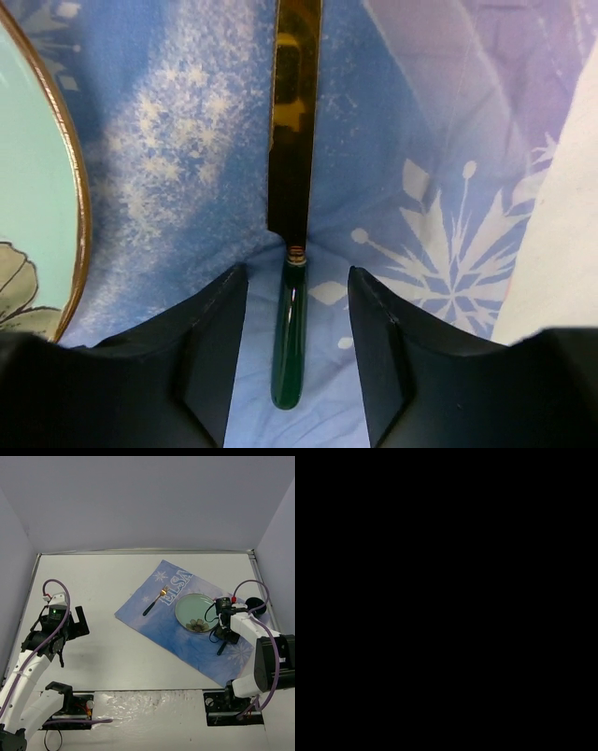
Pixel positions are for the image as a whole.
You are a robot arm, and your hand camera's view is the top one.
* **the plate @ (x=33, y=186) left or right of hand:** Left
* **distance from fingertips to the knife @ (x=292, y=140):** 5.4 centimeters
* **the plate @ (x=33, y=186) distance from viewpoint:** 11.6 centimeters
